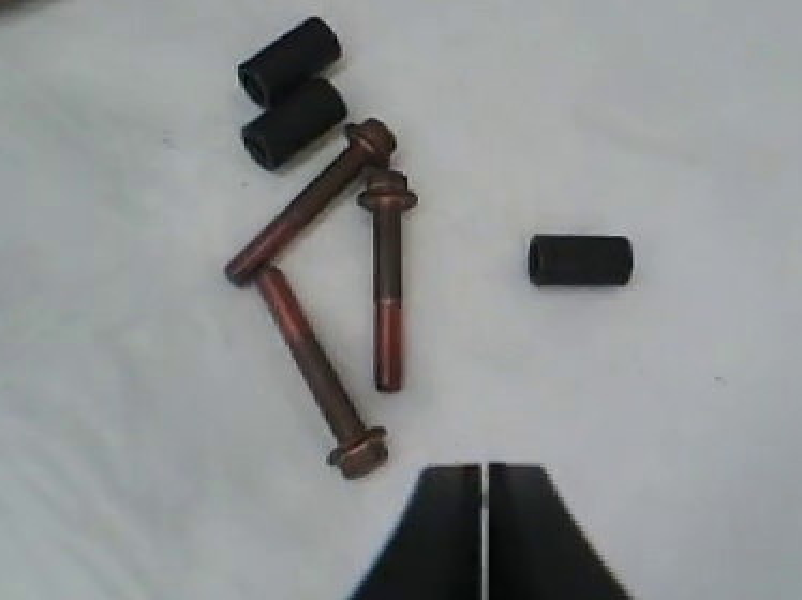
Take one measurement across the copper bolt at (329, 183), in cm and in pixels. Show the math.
Physical size ≈ 7.4 cm
Edges: (232, 281), (386, 126)
Size in pixels = √((386 − 232)² + (281 − 126)²) = 218 px
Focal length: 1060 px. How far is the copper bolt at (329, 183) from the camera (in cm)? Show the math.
Depth = focal length × physical size / size in pixels = 1060 × 7.4 / 218 = 36.0 cm
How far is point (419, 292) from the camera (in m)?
0.363
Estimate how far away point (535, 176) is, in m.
0.388
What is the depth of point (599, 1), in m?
0.423
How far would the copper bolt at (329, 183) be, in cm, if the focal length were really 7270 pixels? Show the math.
Depth = focal length × physical size / size in pixels = 7270 × 7.4 / 218 = 246.8 cm
